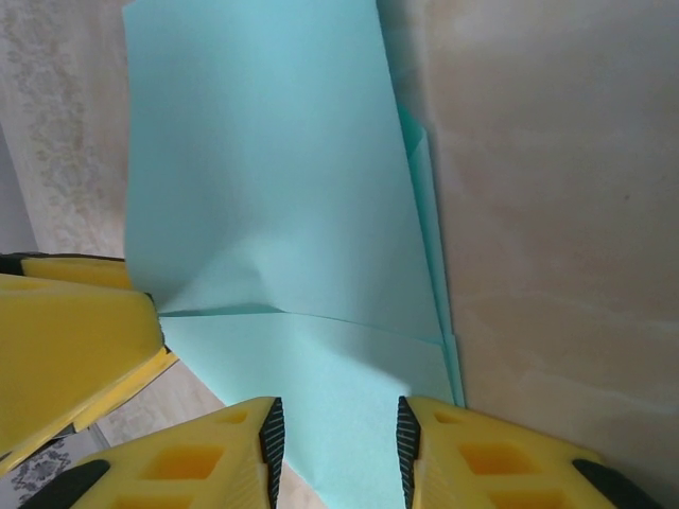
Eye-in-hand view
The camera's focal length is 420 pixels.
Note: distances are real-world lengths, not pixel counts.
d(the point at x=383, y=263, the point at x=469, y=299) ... 2.0 cm
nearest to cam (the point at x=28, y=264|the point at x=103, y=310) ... the point at x=103, y=310
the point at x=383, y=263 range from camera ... 8.8 cm
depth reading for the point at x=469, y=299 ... 7.6 cm
